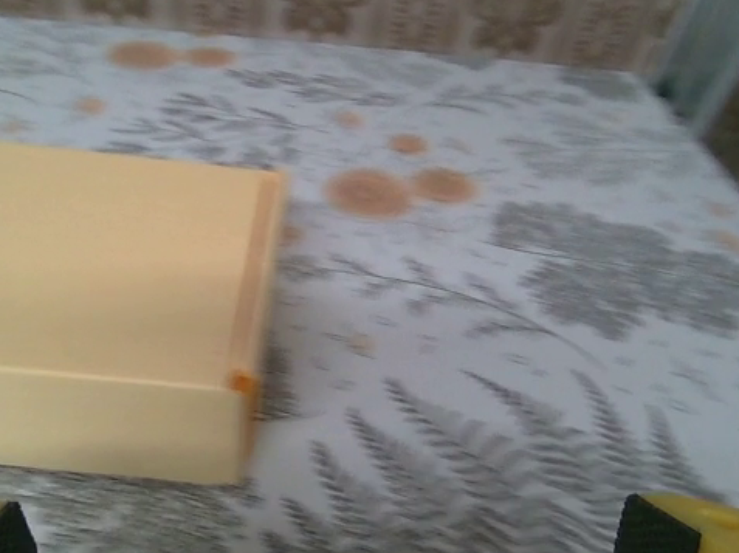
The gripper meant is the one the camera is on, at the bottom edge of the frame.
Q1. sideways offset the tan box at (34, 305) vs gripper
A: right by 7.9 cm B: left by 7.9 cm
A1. B

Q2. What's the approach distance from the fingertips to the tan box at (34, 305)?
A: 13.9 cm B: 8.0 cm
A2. B

